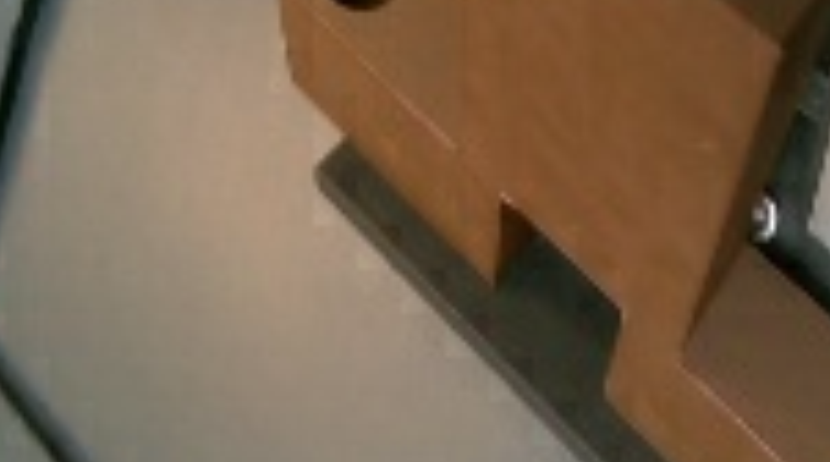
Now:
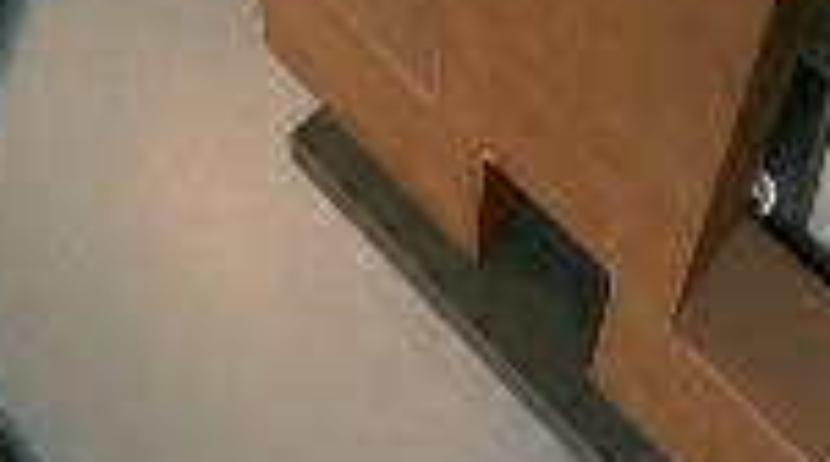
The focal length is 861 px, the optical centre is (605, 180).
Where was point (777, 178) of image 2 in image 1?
[778, 198]
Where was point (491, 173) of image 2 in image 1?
[507, 210]
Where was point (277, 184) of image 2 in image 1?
[302, 201]
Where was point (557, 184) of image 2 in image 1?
[568, 228]
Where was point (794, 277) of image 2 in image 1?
[793, 304]
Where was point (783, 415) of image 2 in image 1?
[781, 440]
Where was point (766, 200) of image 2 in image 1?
[767, 223]
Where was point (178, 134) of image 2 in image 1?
[207, 152]
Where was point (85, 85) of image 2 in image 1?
[116, 104]
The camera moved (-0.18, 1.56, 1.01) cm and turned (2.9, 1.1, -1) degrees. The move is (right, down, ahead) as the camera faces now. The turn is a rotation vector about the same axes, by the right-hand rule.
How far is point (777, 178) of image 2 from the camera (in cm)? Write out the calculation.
Same point in image 1: (778, 198)
Lens distortion: small
Without the rotation = (778, 198) rotated by (-2.9, -1.1, 1) degrees = (761, 244)
Shift in y = 244 - 178 = 66 px
Pixels from centre = 244 - 180 = 64 px
Depth = (focal length · move down - pixels from centre · move ahead) / shift = (861 · 1.56 - 64 · 1.01) / 66 = (1343.16 - 64.64) / 66 = 1278.52 / 66 = 19.4 cm
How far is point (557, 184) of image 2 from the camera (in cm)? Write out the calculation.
Same point in image 1: (568, 228)
Lens distortion: small, but non-square pixels can throw off triangulation
Depth by eye ≈ 16.8 cm
